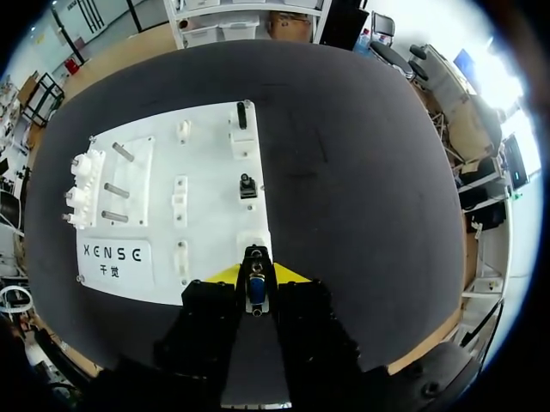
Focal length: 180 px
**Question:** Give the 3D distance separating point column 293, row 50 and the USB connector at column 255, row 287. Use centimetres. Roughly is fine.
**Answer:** Roughly 42 centimetres in a straight line.

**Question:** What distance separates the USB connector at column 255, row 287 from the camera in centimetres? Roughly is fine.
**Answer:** 9 centimetres or so.

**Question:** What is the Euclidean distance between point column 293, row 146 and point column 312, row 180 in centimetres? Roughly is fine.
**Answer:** approx 5 centimetres

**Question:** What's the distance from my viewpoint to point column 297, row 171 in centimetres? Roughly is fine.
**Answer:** Approximately 22 centimetres.

